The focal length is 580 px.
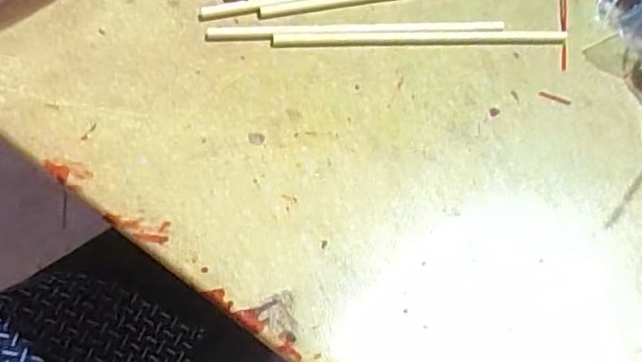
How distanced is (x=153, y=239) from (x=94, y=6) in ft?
0.44

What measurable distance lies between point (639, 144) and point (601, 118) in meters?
0.02

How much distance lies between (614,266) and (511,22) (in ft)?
0.45

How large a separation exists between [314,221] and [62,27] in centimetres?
16.4

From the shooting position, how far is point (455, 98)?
28.3cm

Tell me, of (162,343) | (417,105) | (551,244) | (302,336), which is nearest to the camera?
(302,336)

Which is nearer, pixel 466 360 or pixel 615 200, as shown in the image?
pixel 466 360

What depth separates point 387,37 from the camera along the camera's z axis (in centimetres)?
29.9

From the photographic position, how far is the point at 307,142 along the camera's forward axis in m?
0.27

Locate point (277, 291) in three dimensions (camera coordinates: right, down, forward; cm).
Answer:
(-1.7, 4.4, 23.3)

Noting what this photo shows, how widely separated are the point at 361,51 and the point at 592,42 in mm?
123

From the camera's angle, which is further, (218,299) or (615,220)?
(615,220)

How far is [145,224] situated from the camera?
9.59 inches

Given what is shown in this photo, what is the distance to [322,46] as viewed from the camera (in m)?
0.29

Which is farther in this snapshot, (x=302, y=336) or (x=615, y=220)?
(x=615, y=220)

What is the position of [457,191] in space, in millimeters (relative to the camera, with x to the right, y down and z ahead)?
(61, 5, 261)

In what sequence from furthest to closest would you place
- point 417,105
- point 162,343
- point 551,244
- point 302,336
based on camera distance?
point 162,343, point 417,105, point 551,244, point 302,336

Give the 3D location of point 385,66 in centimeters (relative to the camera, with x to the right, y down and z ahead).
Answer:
(3.2, -5.7, 29.0)

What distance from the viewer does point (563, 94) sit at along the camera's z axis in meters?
0.29

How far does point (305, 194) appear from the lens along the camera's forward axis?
256mm

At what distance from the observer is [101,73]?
0.28 m

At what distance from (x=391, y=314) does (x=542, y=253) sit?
7.2 centimetres

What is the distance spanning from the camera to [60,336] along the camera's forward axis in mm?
409
